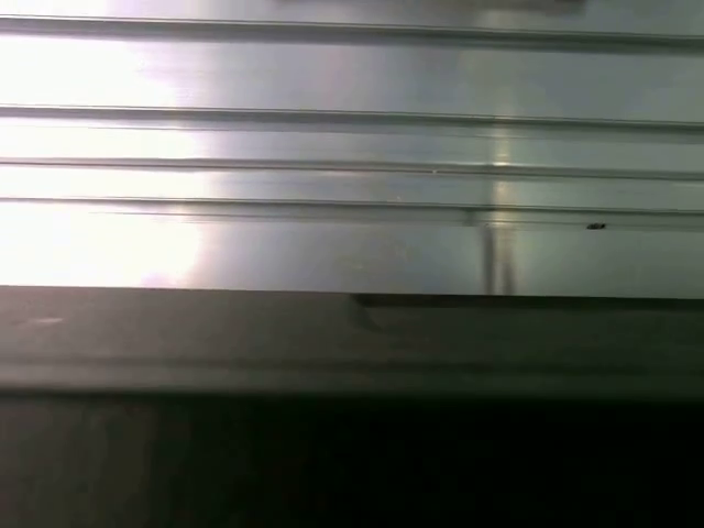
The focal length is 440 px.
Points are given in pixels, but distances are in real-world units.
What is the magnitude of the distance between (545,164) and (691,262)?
0.09 m

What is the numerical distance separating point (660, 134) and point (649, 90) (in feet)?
0.07

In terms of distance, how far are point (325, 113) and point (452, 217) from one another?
0.07 metres

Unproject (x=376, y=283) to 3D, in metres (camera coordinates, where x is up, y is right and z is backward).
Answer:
(-0.007, 0.013, -0.203)

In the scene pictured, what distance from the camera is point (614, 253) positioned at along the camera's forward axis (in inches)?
8.00

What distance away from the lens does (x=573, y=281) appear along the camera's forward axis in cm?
20.4

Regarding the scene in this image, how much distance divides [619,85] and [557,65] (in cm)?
3.0

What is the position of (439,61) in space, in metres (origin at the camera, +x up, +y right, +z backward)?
(0.092, 0.040, -0.193)

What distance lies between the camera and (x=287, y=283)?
0.666 feet

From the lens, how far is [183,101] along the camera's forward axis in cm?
19.1

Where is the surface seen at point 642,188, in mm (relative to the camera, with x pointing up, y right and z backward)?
(37, 134, -198)

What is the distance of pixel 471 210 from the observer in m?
0.20

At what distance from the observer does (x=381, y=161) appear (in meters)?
0.20

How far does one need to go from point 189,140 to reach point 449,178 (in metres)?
0.12

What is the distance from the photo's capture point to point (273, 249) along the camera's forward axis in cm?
20.2

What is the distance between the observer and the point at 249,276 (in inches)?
8.00

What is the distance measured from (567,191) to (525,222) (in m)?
0.02

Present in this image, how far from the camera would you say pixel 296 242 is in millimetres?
202
